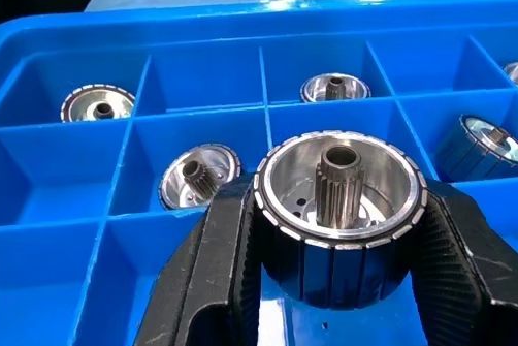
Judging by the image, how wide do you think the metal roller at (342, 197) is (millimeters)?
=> roughly 29 millimeters
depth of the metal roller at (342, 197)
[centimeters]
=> The depth is 7.9 centimeters.
